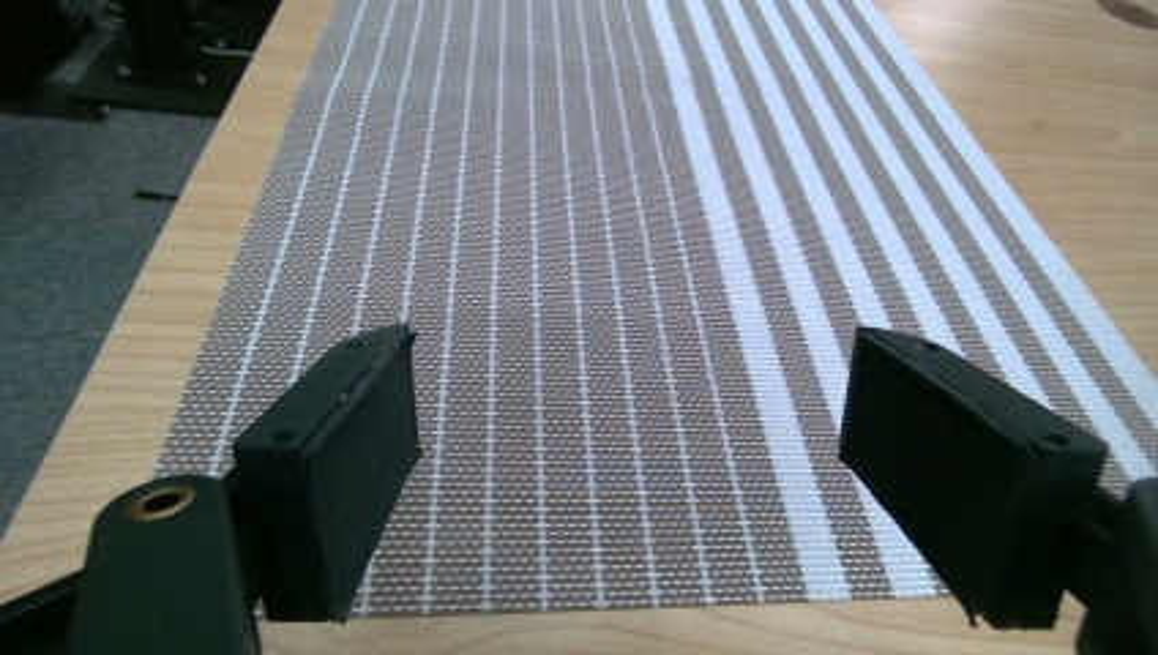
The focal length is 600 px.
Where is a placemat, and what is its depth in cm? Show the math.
Position in the image: (602, 274)
Edge pixels: (217, 308), (1102, 308)
Size in the image = 1102 - 217 = 885 px
Actual size: about 30.2 cm
Distance from the camera = focal length * actual size / size in the image = 600 * 30.2 / 885 = 20.5 cm
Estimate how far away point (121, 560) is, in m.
0.054
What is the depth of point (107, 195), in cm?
101.0
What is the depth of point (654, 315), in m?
0.185
